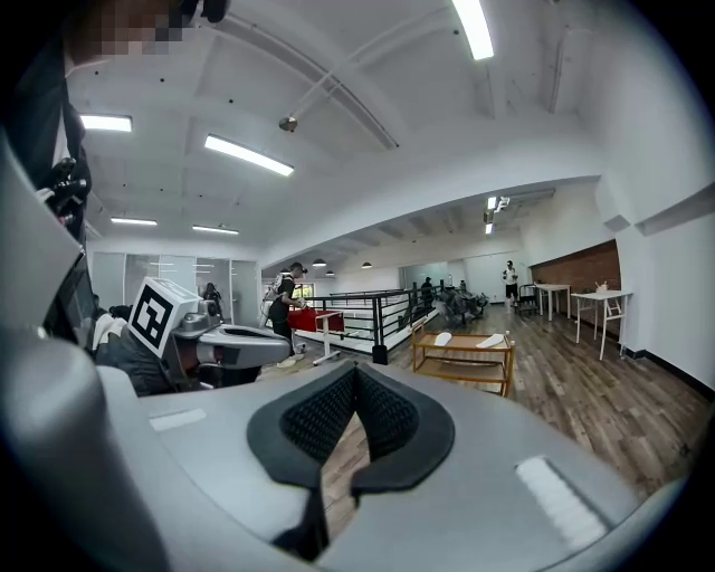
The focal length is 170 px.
proximity winner pixel (501, 207) vs pixel (392, 133) - Pixel (392, 133)
pixel (326, 201) z distance from camera - 3.41 m
pixel (220, 188) camera distance - 3.06 m
